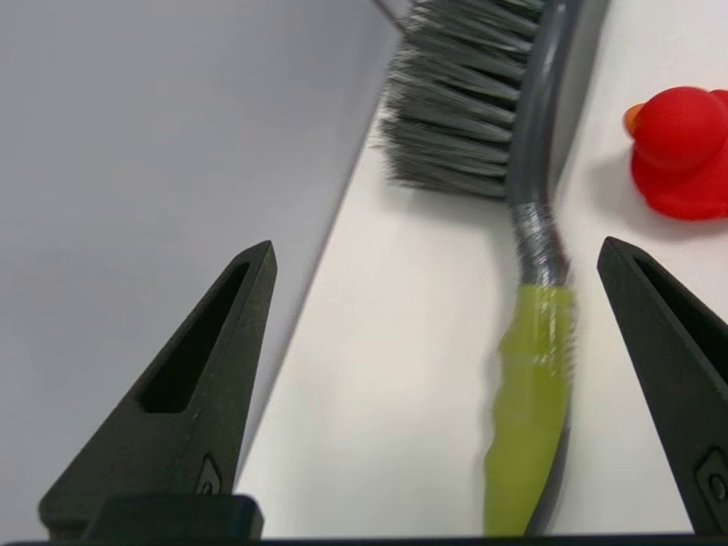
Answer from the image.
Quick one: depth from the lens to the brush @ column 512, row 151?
About 19.6 cm.
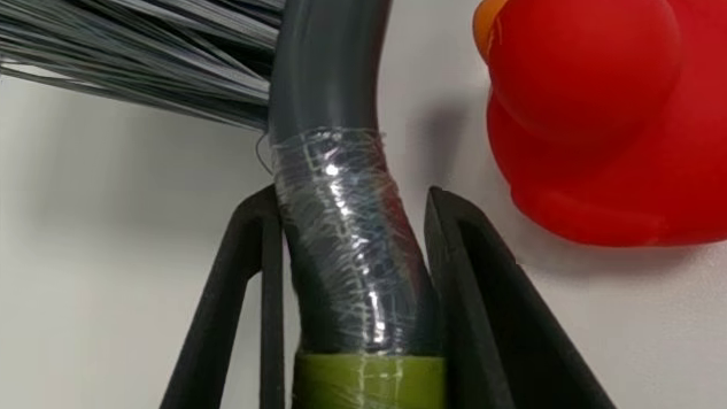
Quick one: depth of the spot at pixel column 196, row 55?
About 12.1 cm.
